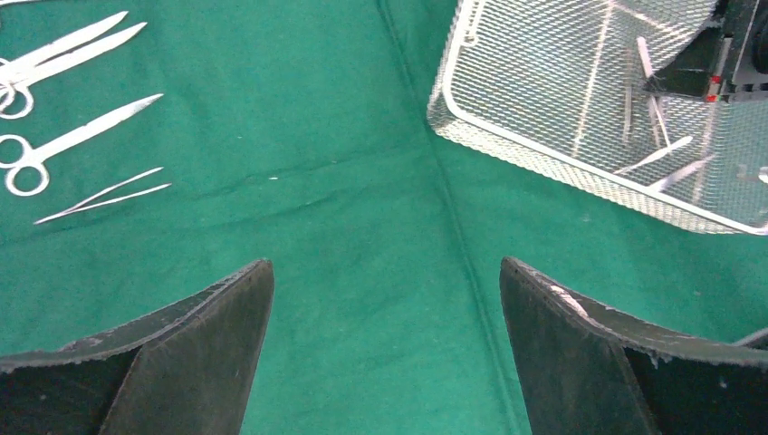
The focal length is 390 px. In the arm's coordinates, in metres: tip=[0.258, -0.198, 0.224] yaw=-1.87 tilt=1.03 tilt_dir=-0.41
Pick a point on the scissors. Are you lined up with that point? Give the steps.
Scissors: at (33, 158)
Going straight down, the gripper lands at: (343, 271)
Offset right in the image ~ -0.252 m
Offset up in the image ~ 0.091 m
Image right, in the arm's axes = (cos(yaw), sin(yaw)) = (cos(-1.87), sin(-1.87)) = (-0.295, -0.956)
Image up, in the arm's axes = (-sin(yaw), cos(yaw)) = (0.956, -0.295)
Move = offset right * image right + offset up * image up = -0.252 * (-0.295, -0.956) + 0.091 * (0.956, -0.295) = (0.161, 0.214) m
Target = tip + move = (0.258, -0.198) + (0.161, 0.214) = (0.419, 0.016) m
Distance to move = sqrt(0.161**2 + 0.214**2) = 0.268 m
Lined up (within 0.02 m)? 0.268 >= 0.02, so no
